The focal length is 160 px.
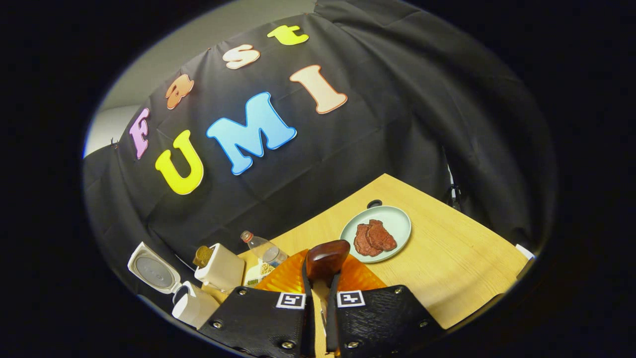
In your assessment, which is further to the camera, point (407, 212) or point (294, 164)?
point (294, 164)

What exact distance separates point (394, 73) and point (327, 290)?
0.860 m

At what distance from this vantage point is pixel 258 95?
59.3 centimetres

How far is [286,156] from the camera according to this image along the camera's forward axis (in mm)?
674

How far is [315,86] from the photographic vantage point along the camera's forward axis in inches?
23.75

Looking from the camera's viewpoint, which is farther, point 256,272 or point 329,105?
point 329,105

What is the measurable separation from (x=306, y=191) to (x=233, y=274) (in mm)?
528

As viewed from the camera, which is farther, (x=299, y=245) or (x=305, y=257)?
(x=299, y=245)

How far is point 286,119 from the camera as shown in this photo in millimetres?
636

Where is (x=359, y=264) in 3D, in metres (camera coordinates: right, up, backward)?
(0.030, -0.071, -0.104)

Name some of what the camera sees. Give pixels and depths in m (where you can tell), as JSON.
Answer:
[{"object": "cooker", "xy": [192, 308]}, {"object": "spoon", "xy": [325, 258], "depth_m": 0.087}, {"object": "green plate", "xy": [395, 218], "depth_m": 0.392}]

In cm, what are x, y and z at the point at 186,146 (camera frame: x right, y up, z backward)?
(-67.2, 20.1, -58.4)

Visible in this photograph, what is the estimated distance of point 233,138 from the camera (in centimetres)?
62.8

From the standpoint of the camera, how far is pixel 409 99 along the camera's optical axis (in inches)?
21.92

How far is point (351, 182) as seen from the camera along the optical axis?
0.713 meters

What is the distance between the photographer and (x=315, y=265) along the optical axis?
87mm

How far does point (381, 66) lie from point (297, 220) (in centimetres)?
97.2

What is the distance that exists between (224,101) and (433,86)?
93.7 cm
